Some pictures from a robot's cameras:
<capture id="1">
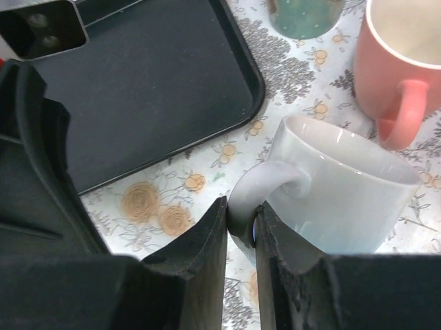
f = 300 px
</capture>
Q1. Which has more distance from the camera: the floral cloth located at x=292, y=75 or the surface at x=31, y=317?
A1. My answer is the floral cloth located at x=292, y=75.

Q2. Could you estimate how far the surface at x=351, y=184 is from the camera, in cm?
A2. I'd estimate 13.4 cm.

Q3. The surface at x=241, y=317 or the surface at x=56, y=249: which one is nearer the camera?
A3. That would be the surface at x=56, y=249.

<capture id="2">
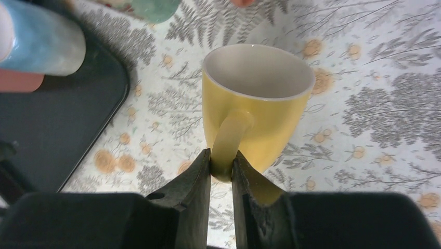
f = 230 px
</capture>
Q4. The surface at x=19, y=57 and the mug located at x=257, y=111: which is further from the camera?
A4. The surface at x=19, y=57, by depth.

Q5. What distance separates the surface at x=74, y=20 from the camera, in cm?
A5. The surface at x=74, y=20 sits about 32.2 cm away.

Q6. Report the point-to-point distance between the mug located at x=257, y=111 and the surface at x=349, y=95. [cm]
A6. I get 17.7 cm.

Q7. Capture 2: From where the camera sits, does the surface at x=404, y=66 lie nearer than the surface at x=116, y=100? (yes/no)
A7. yes

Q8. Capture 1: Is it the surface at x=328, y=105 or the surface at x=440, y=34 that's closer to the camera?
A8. Pretty sure it's the surface at x=440, y=34.

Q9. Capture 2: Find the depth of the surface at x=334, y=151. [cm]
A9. About 27.2 cm.

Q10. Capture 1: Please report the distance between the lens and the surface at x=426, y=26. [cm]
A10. I'd estimate 20.5 cm.

